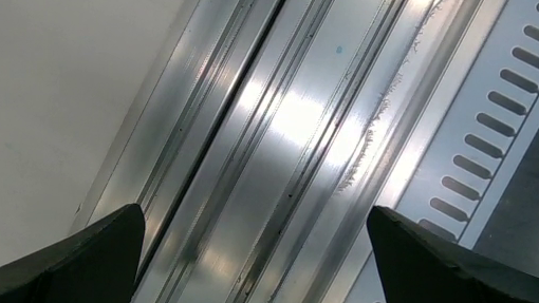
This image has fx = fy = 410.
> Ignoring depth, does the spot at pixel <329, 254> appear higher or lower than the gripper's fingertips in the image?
lower
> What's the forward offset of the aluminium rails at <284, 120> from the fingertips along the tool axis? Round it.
6 centimeters
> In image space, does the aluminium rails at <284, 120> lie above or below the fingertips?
above
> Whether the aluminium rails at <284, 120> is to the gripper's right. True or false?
true
